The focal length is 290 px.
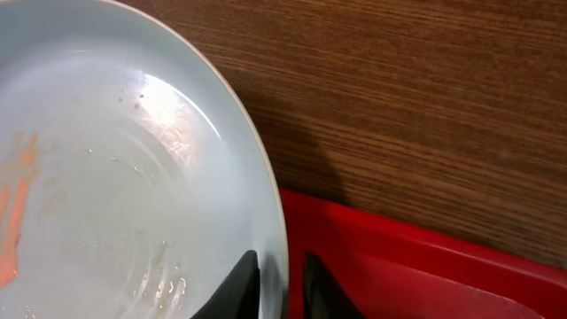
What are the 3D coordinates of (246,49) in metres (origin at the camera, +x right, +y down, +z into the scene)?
(-0.016, -0.053, 0.138)

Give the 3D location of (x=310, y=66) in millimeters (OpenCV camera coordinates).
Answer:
(14, -42, 132)

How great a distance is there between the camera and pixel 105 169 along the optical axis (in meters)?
0.124

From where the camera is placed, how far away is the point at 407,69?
12.6cm

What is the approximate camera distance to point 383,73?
12.7cm

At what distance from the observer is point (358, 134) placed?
123 millimetres

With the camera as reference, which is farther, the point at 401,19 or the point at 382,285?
the point at 401,19

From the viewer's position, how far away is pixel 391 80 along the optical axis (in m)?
0.126

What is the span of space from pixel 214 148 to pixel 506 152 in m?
0.117

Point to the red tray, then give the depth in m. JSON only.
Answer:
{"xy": [400, 265], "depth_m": 0.109}

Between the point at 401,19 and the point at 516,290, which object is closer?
the point at 516,290

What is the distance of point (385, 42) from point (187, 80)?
8.9cm

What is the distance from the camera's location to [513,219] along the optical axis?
110 millimetres

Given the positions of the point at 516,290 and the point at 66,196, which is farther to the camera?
the point at 66,196

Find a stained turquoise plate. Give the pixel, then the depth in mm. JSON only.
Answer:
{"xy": [116, 177], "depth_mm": 123}

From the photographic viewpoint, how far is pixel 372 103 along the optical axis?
0.410 feet

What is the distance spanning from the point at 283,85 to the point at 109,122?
0.256 ft

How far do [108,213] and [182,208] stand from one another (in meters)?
0.034

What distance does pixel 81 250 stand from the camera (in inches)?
4.79
